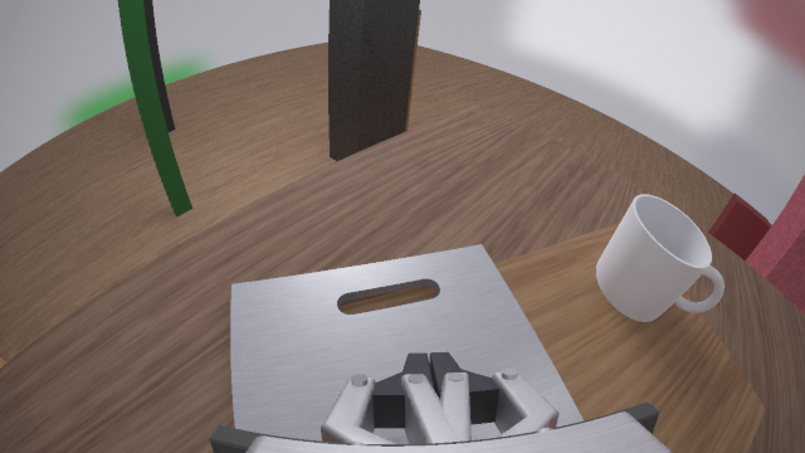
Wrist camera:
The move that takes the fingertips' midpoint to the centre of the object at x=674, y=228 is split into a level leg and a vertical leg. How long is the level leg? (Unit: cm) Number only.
24.2
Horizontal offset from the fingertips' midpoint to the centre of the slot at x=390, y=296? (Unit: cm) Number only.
8.5
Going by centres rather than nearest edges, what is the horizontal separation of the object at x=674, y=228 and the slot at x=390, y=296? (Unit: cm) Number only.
22.9
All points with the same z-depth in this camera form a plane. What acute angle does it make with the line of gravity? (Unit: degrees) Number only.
42
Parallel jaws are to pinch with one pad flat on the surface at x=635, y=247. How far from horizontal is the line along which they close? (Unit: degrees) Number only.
1
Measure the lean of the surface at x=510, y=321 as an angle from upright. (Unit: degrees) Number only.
90
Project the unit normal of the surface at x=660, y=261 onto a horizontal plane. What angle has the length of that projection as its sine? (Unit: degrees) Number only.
90
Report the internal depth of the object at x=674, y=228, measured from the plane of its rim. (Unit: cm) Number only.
6.9
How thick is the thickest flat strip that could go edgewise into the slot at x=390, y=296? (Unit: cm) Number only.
1.8
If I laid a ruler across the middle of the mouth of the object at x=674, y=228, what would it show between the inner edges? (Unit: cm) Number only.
8.4
